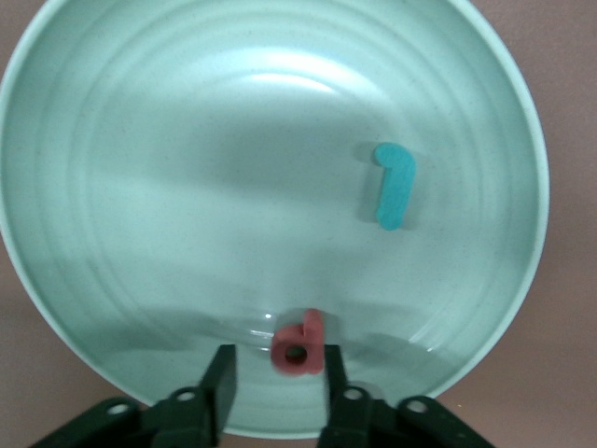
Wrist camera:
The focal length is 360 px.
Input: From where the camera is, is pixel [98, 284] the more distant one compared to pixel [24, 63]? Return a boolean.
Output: True
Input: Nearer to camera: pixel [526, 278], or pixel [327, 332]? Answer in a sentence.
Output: Pixel [526, 278] sits closer.
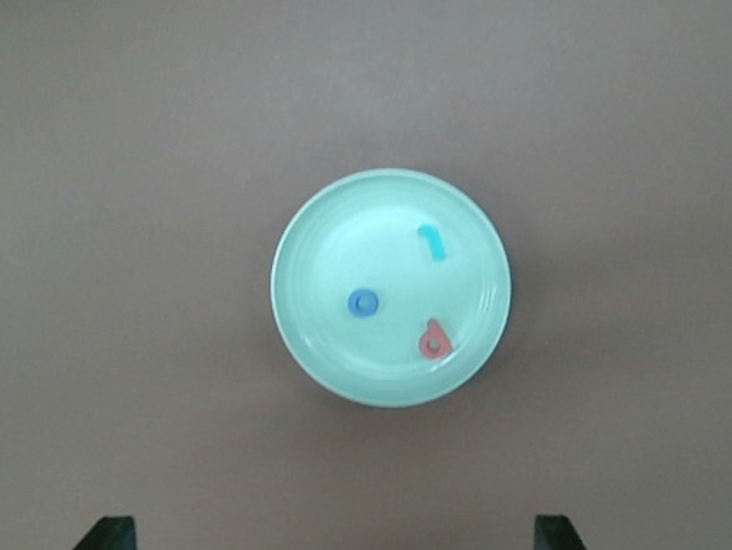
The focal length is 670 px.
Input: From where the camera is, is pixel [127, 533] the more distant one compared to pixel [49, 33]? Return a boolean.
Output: False
